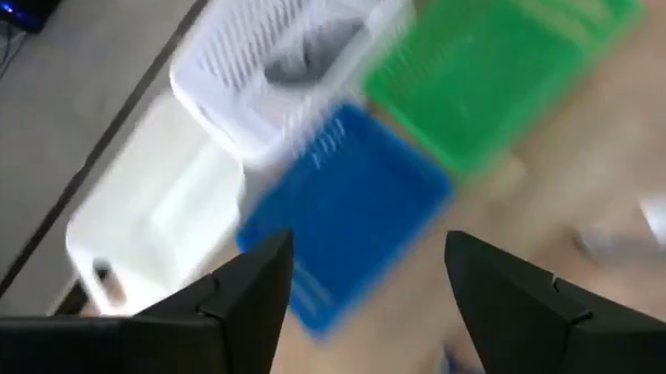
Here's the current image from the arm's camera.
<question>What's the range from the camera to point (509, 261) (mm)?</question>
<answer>82 millimetres</answer>
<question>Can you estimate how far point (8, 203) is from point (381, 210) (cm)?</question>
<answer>263.3 centimetres</answer>
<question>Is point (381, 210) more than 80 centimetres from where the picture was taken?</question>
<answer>no</answer>
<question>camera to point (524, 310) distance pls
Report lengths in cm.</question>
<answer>6.8 centimetres</answer>
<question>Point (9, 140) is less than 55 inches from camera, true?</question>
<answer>no</answer>
